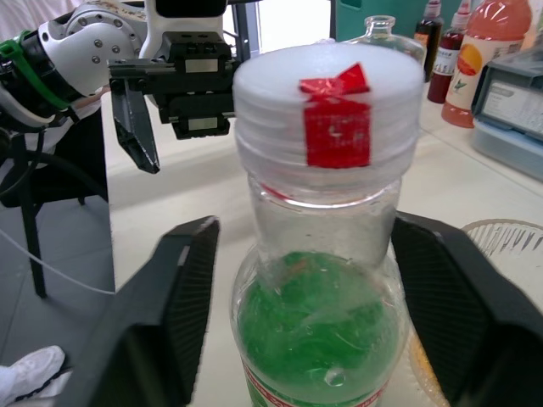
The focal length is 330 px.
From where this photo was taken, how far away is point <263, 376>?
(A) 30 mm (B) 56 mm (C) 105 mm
(C) 105 mm
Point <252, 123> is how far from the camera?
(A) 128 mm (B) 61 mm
(B) 61 mm
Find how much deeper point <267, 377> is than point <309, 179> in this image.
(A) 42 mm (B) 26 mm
(A) 42 mm
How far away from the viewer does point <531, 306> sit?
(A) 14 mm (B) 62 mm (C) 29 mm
(B) 62 mm
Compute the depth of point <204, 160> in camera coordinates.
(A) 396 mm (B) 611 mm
(A) 396 mm
